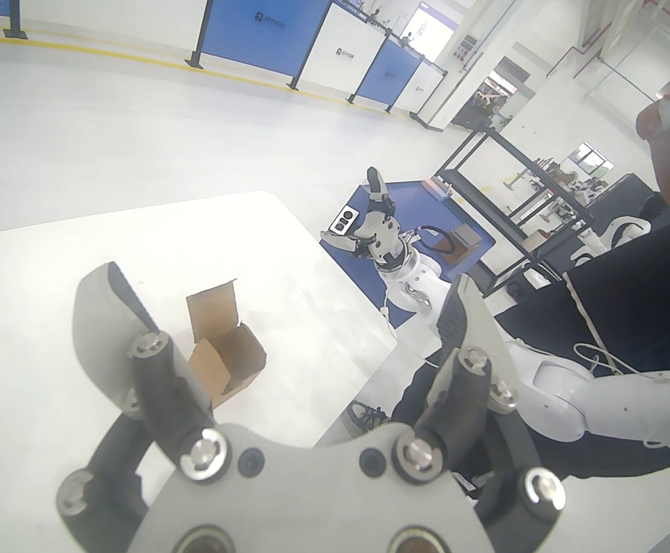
1. Which is closest to the camera between the surface at (222, 161) and the surface at (603, 38)?
The surface at (222, 161)
2. Now determine: the surface at (360, 167) or the surface at (524, 141), which is farther from the camera?
The surface at (524, 141)
3. How much larger is the depth of the surface at (481, 382) than that of the surface at (291, 477)?
Around 0.03 m
4. Taking 1 m as the threshold, is the surface at (524, 159) beyond it from the camera? Reply YES or NO.
YES
5. How distant is the surface at (524, 141) from the surface at (603, 38)?
Around 2.18 m
